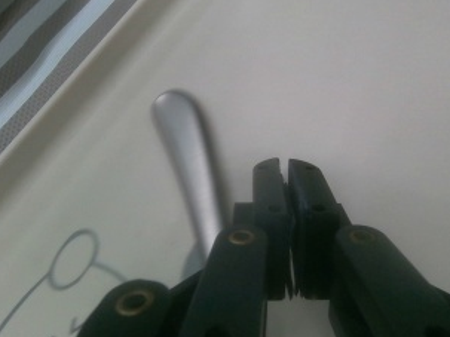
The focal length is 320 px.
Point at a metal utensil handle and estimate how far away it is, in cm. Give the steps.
Location: (189, 162)
Edge pixels: (176, 179), (212, 167)
Size in pixels = sqrt((212 - 176)**2 + (179 - 167)**2) = 38 px
True size ~ 1.4 cm
Distance = focal length * true size / size in pixels = 320 * 1.4 / 38 = 11.8 cm
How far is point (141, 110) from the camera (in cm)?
13.0
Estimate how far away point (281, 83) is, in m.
0.131
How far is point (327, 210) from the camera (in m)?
0.072
